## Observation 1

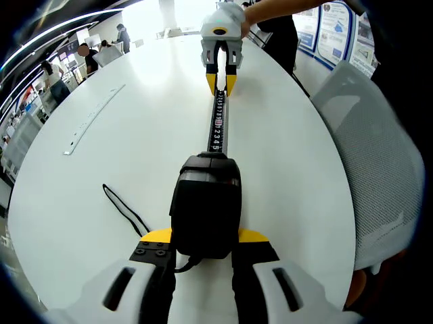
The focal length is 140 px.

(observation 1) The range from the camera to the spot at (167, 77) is 14 in.
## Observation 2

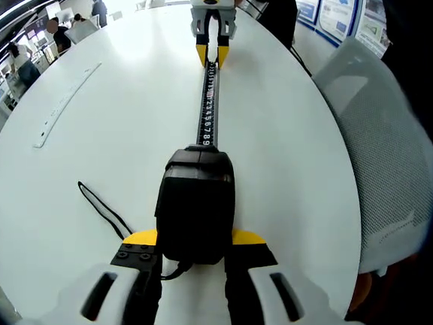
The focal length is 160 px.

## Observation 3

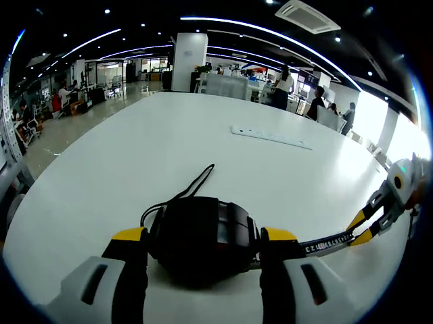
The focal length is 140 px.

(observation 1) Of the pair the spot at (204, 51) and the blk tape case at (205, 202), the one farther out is the spot at (204, 51).
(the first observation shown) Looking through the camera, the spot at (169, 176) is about 7 in away.
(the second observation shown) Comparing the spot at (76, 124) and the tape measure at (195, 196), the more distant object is the spot at (76, 124).
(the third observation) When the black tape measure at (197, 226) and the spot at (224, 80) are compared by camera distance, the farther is the spot at (224, 80).
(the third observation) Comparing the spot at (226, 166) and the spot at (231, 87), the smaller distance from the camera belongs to the spot at (226, 166).
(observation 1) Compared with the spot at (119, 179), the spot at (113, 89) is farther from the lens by 7 in.
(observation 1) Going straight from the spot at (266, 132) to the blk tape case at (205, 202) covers 7 in.
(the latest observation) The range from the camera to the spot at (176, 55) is 157 in.
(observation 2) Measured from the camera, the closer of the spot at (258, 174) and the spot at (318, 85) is the spot at (258, 174).
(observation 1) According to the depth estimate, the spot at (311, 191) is 6 in from the camera.
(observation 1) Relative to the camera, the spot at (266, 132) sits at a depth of 9 in.
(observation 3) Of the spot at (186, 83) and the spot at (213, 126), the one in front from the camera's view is the spot at (213, 126).
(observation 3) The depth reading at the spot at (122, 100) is 136 in.
